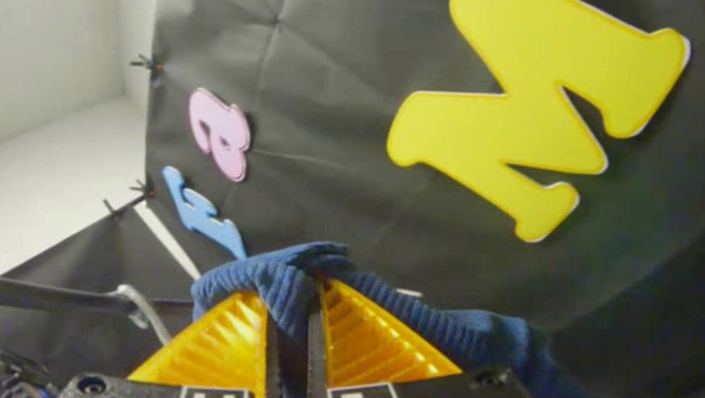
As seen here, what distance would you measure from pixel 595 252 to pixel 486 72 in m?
0.30

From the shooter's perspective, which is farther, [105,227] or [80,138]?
[80,138]

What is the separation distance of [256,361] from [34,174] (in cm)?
217.0

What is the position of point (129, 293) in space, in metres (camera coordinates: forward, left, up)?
(0.268, 0.160, -0.089)

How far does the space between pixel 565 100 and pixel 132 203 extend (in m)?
1.32

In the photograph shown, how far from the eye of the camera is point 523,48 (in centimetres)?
40.3

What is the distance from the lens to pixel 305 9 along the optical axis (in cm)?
57.1

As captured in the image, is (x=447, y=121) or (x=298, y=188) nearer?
(x=447, y=121)

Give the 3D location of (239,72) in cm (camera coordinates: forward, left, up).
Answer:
(72.5, 21.4, 27.0)

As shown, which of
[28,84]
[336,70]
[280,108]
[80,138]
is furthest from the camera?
[80,138]

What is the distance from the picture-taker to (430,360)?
9.8cm

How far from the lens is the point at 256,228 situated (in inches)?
34.90

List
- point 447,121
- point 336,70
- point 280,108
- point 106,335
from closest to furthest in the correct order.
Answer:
1. point 447,121
2. point 336,70
3. point 280,108
4. point 106,335

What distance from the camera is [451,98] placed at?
486 millimetres

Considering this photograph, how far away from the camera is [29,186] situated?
5.107 feet

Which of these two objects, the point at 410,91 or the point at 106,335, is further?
the point at 106,335

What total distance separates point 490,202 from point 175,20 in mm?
781

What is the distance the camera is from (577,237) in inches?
18.62

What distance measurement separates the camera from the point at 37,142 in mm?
1730

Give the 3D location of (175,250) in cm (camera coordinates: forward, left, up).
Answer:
(123.2, 55.7, -21.0)

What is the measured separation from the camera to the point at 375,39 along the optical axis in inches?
20.58

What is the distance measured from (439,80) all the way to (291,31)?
28.0 centimetres

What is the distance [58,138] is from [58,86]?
1.091 ft
